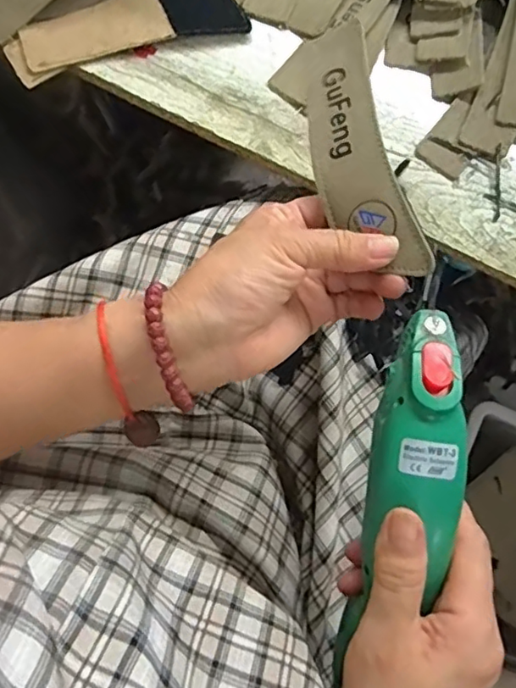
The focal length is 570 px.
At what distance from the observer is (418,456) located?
0.831 feet

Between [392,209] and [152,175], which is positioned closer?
[392,209]

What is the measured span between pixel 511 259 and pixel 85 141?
2.156 feet

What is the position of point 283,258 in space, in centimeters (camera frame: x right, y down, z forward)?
(1.2, -4.1, 26.9)

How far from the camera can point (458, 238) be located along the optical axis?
384mm

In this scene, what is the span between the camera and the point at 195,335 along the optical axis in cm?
26.8

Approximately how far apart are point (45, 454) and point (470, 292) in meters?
0.696

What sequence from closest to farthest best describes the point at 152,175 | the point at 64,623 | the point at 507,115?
the point at 64,623 < the point at 507,115 < the point at 152,175

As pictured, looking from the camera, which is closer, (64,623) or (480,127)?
(64,623)

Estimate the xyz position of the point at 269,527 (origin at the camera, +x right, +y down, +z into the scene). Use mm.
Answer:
(7, 110, 352)

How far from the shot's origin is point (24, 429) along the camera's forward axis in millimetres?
290

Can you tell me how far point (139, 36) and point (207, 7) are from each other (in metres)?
0.053

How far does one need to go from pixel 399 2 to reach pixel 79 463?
37.9 centimetres

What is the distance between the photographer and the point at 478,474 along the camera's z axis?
2.265 ft

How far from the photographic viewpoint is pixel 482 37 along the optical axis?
387 millimetres

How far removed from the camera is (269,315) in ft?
0.904

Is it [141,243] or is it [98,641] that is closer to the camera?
[98,641]

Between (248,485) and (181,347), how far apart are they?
0.125 meters

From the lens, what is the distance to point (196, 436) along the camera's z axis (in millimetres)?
395

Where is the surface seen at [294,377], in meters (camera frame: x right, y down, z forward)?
(0.026, 0.023, 0.409)

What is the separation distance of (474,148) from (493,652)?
0.306 m

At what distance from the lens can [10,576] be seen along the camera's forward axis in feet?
0.633

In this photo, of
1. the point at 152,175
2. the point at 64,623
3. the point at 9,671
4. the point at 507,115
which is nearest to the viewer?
the point at 9,671
